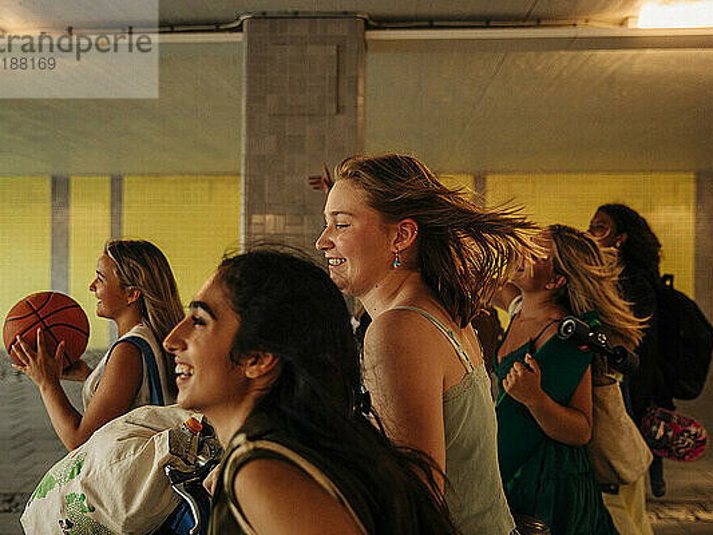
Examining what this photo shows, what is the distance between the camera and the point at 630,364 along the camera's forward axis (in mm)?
2282

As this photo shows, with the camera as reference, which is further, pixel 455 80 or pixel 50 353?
pixel 455 80

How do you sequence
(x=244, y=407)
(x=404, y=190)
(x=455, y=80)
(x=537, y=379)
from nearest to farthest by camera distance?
(x=244, y=407), (x=404, y=190), (x=537, y=379), (x=455, y=80)

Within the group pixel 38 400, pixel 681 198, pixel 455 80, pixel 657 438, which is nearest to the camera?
pixel 657 438

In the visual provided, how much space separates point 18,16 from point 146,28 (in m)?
0.79

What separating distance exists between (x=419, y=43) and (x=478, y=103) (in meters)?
3.21

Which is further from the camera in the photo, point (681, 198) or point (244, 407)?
point (681, 198)

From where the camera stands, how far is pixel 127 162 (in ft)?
42.3

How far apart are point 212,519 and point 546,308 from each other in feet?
6.03

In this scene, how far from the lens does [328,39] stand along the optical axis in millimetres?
4333

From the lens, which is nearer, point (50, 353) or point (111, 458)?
point (111, 458)

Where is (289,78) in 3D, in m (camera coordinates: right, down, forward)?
(-0.42, -1.19, 4.35)

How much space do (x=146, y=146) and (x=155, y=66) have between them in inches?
210

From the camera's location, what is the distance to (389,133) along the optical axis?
9577mm

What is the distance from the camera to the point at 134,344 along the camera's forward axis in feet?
7.74

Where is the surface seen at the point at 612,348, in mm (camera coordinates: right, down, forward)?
(858, 272, 2312)

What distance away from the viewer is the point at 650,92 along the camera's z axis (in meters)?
7.31

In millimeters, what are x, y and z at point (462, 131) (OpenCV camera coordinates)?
(1428, -1833, 9300)

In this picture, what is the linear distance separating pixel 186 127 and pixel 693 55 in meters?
6.27

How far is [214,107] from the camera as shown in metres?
8.06

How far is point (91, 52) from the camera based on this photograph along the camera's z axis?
489 cm

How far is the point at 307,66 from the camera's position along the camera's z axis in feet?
14.2

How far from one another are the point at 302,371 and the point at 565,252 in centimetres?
172
